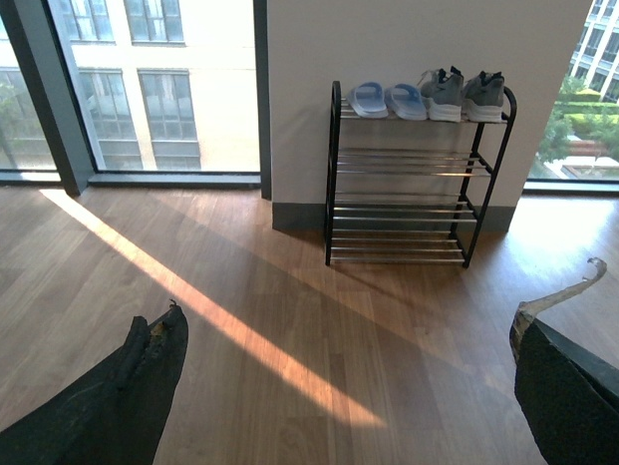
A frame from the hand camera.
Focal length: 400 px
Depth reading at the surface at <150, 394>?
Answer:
81 mm
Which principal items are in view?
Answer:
Rack, blue sandals, grey sneakers, windows, wooden floor, gripper jaws
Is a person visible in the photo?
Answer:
No, no person is visible.
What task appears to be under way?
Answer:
Arranging footwear on a rack
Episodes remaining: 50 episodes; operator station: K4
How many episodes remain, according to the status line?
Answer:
50 episodes
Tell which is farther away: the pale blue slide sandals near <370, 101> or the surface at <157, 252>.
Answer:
The surface at <157, 252>
